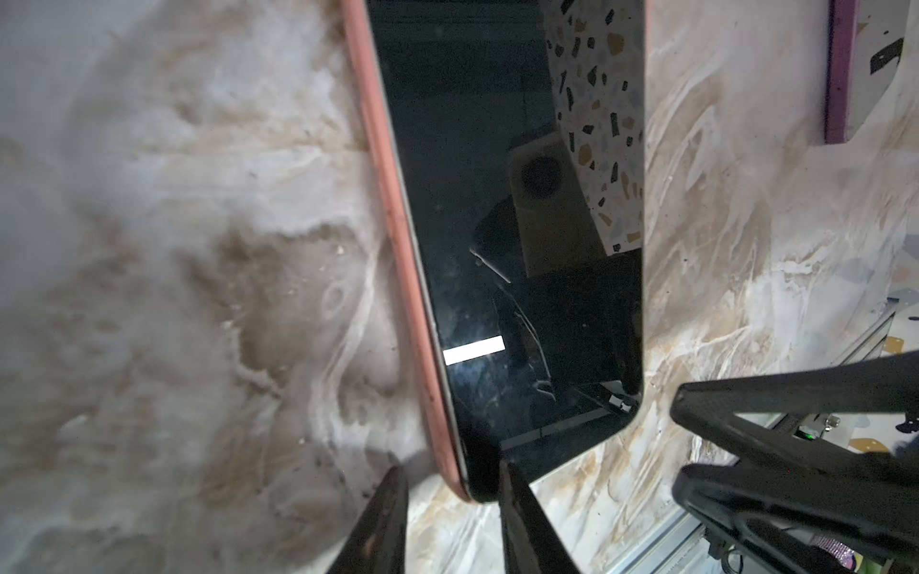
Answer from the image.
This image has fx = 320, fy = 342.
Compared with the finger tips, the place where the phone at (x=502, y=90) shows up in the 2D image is higher.
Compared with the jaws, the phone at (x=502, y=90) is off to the right.
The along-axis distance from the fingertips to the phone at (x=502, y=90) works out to 1in.
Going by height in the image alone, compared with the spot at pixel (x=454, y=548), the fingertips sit higher.
